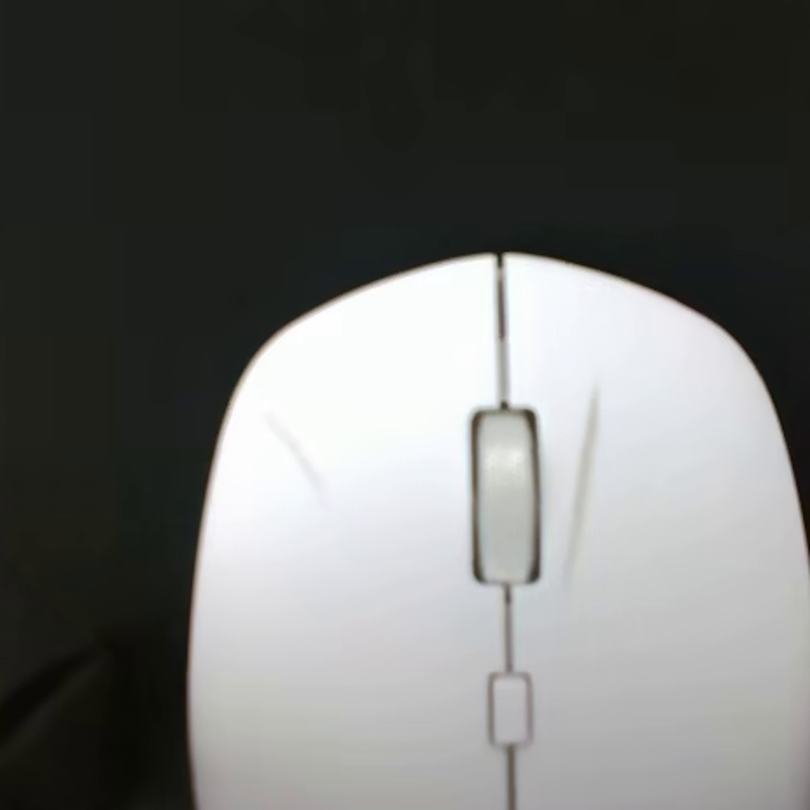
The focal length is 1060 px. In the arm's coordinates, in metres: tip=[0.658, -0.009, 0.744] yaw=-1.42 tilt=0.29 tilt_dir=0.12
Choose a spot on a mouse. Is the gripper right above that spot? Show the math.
Mouse: pixel (506, 579)
Where the gripper would land: (479, 686)
Error right in the picture ~ 0.002 m
Error up in the picture ~ 0.017 m
Picture right, in the arm's axes = (cos(yaw), sin(yaw)) = (cos(-1.42), sin(-1.42)) = (0.150, -0.989)
Picture up, in the arm's axes = (-sin(yaw), cos(yaw)) = (0.989, 0.150)
Move = error right * picture right + error up * picture up = 0.002 * (0.150, -0.989) + 0.017 * (0.989, 0.150) = (0.017, 0.001) m
Target = tip + move = (0.658, -0.009) + (0.017, 0.001) = (0.675, -0.008) m
Distance to move = sqrt(0.017**2 + 0.001**2) = 0.017 m
Lined up (within 0.02 m)? 0.017 < 0.02, so yes
